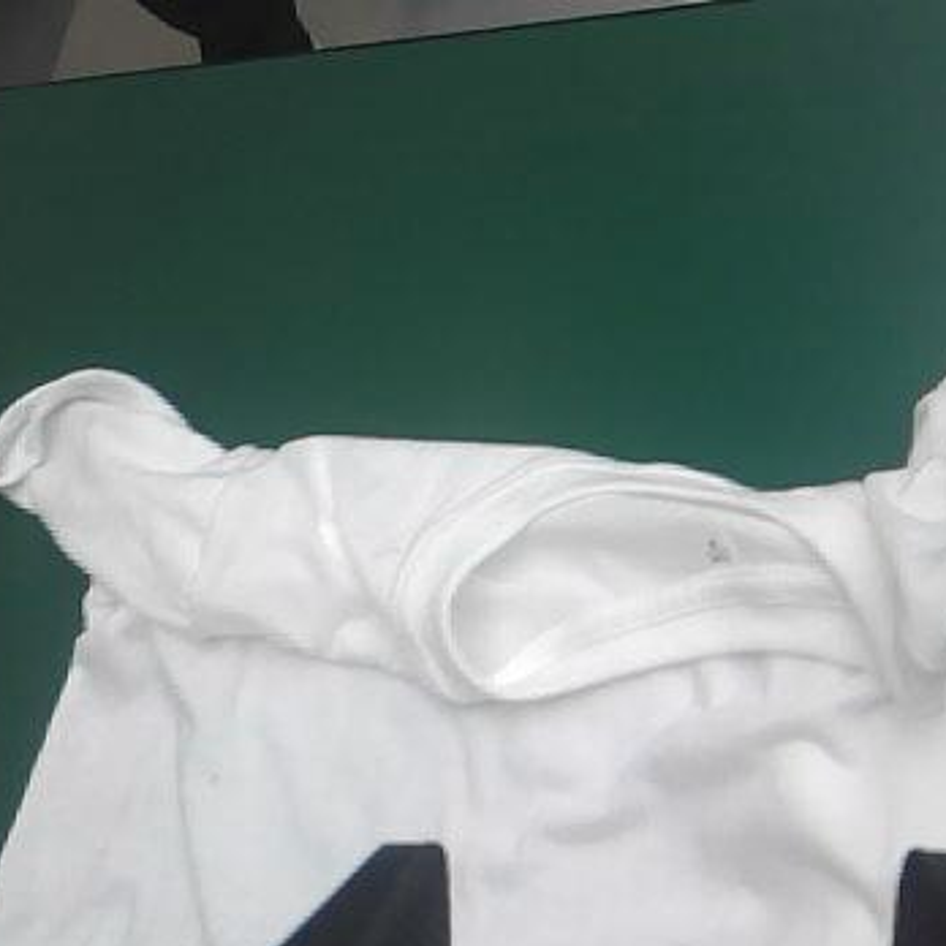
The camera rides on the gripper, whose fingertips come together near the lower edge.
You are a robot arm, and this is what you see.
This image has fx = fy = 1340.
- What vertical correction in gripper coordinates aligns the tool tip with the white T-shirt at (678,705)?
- 0.104 m down.
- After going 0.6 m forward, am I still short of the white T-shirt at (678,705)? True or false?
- False.
